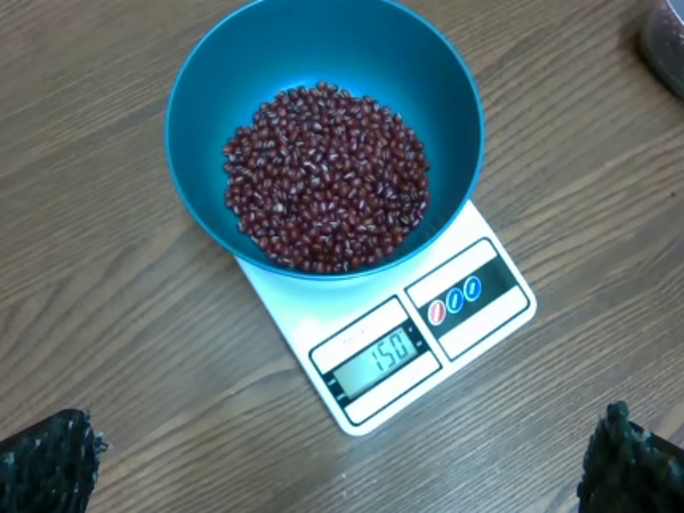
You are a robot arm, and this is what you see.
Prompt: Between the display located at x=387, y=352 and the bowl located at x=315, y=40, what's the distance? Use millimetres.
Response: 199 mm

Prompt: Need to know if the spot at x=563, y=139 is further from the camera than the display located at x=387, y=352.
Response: yes

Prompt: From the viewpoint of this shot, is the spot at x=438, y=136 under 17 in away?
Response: yes

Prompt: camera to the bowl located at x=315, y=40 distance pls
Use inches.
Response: 12.6 in

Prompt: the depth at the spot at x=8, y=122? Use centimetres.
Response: 37.9 cm

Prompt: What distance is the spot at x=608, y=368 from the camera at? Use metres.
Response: 0.347 m

